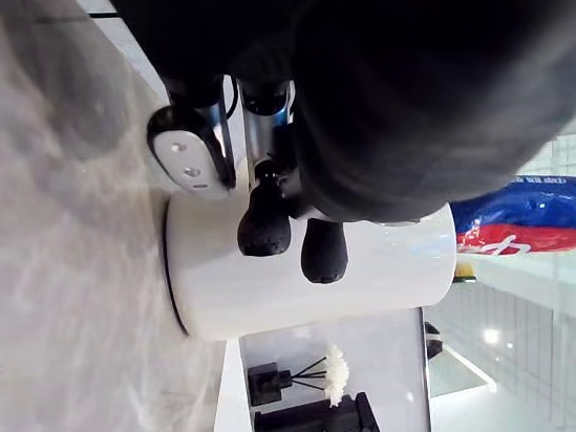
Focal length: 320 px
Need the closer of the spot at (x=48, y=89) and the spot at (x=459, y=150) to the camera.
Answer: spot at (x=459, y=150)
At what distance from the camera does the spot at (x=19, y=233) appear in centimetres? Leave out the unit.
Answer: 6.7
Q: distance between the spot at (x=438, y=225) and the spot at (x=385, y=279) in centimetres? Leave out the unit.
Answer: 3.6
